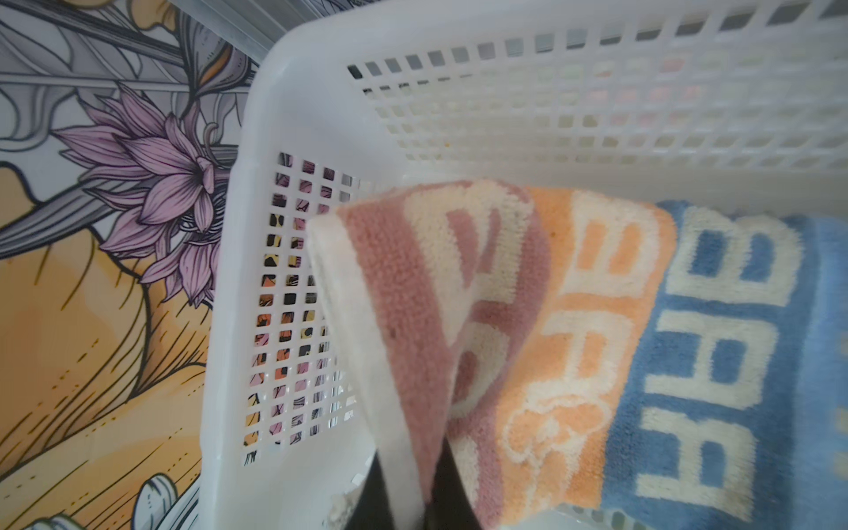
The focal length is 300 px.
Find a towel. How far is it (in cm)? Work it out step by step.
Pixel: (614, 343)
Edge pixels: (577, 190), (577, 505)
Size in the image = 505 - 190 = 315 px
True size ≈ 12.3 cm
Distance = focal length · true size / size in the image = 300 · 12.3 / 315 = 11.7 cm
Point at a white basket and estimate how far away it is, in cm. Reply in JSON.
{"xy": [646, 100], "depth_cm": 11.8}
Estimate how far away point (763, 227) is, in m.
0.11
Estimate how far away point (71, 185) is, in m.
0.14
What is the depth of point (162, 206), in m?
0.17
